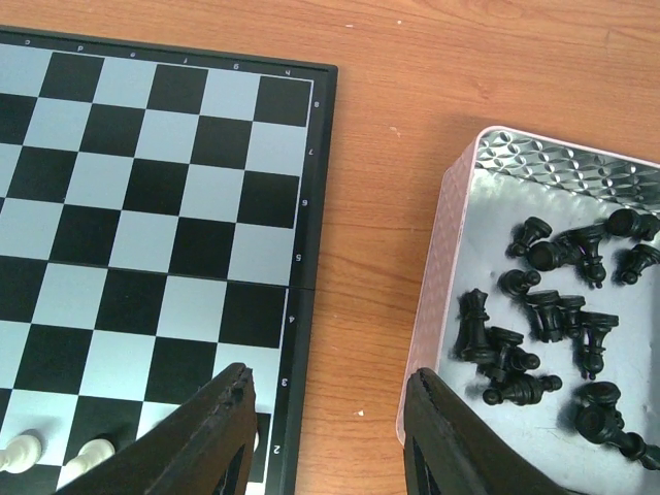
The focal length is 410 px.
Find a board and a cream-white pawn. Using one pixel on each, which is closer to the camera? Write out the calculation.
Board: at (163, 169), depth ~ 22.8 cm
Cream-white pawn: at (99, 449), depth ~ 18.7 cm
Depths: 18.7 < 22.8
Closer: cream-white pawn
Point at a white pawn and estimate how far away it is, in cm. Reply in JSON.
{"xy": [22, 454], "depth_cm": 18.2}
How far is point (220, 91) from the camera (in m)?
0.243
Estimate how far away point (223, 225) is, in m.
0.222
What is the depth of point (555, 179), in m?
0.247
